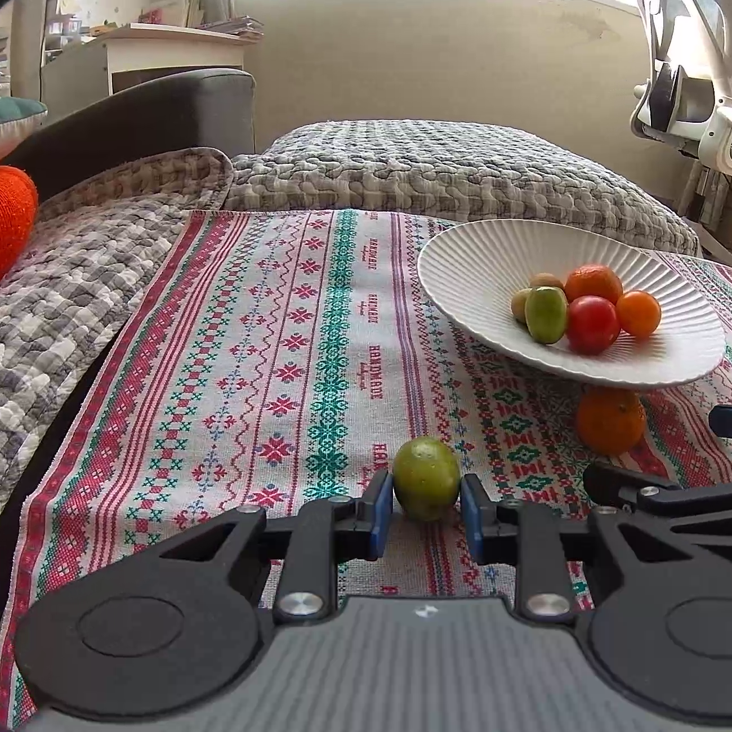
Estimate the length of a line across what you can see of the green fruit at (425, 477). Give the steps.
True size ~ 3.2 cm
Opposite edges: (422, 436), (430, 520)
Size in pixels = sqrt((430 - 422)**2 + (520 - 436)**2) = 84 px
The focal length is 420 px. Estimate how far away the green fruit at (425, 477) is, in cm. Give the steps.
Depth = focal length * true size / size in pixels = 420 * 3.2 / 84 = 16.0 cm
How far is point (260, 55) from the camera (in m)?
1.292
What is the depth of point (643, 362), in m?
0.228
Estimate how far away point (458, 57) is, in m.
1.410
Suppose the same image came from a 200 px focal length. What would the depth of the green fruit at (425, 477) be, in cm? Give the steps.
Depth = focal length * true size / size in pixels = 200 * 3.2 / 84 = 7.6 cm
